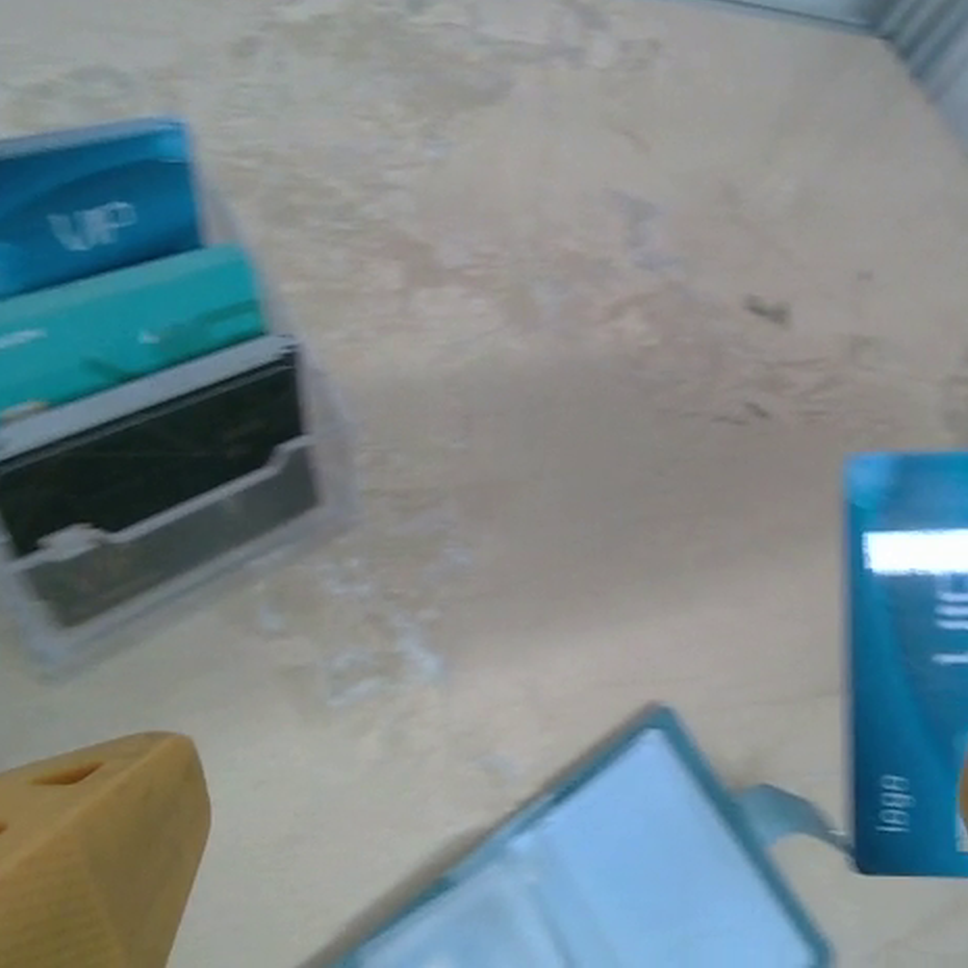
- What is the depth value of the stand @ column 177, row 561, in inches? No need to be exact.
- Estimated at 10 inches.
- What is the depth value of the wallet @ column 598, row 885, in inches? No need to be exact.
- Estimated at 10 inches.
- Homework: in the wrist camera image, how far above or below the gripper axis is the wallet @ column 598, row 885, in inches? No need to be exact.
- Should be 6 inches down.
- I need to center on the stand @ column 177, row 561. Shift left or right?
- The answer is left.
